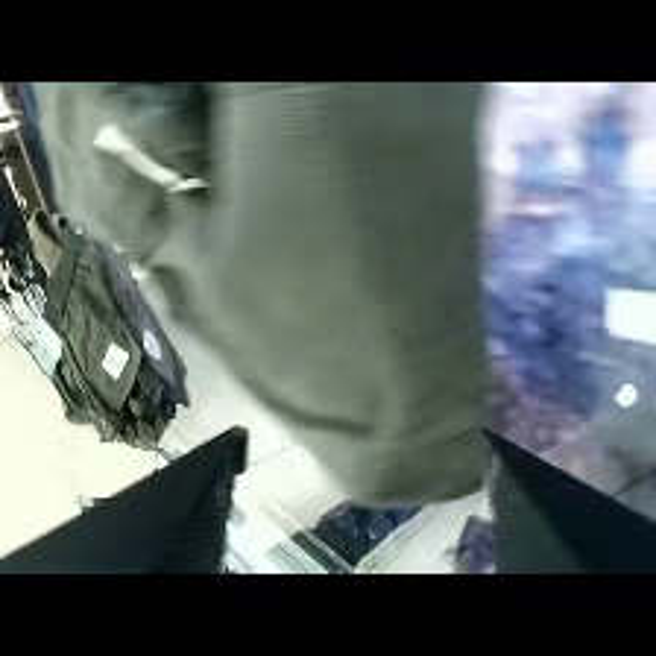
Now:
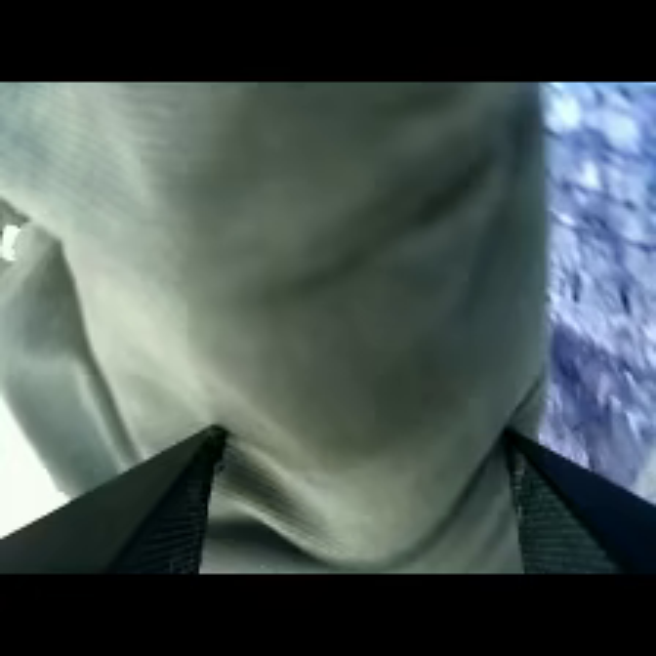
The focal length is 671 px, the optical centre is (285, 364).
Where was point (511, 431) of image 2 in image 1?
on the gripper
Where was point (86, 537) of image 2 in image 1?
on the gripper
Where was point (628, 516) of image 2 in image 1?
on the gripper
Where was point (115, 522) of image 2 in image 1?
on the gripper
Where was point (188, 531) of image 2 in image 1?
on the gripper
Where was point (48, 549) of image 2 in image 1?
on the gripper
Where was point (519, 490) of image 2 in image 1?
on the gripper
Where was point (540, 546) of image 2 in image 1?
on the gripper
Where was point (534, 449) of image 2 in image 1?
on the gripper
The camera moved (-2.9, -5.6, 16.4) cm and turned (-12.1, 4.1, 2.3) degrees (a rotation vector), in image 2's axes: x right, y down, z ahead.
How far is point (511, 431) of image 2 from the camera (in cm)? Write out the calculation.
In image 1: it moves with the camera, so can't triangulate
Depth by eye ≈ 16.1 cm
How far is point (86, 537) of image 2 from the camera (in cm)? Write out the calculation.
In image 1: it moves with the camera, so can't triangulate
Depth by eye ≈ 10.9 cm
